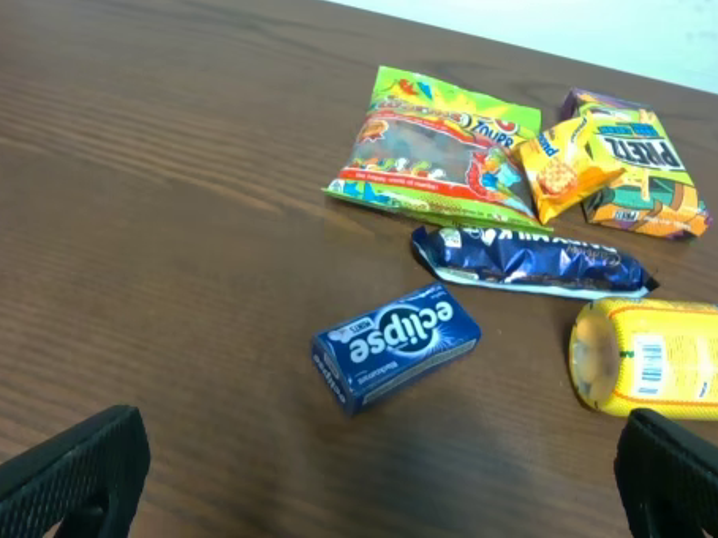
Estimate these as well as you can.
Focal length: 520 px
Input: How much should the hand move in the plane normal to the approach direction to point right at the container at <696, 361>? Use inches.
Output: Right by 5.6 in, down by 2.8 in
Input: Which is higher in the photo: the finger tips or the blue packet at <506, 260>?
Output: The blue packet at <506, 260>
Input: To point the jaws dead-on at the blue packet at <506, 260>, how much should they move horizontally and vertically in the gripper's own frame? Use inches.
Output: Right by 2.9 in, down by 2.5 in
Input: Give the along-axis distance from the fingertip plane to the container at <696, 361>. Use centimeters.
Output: 11.3 cm
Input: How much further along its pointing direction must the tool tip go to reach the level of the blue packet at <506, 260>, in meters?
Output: 0.196 m
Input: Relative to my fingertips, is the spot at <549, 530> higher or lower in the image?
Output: Lower
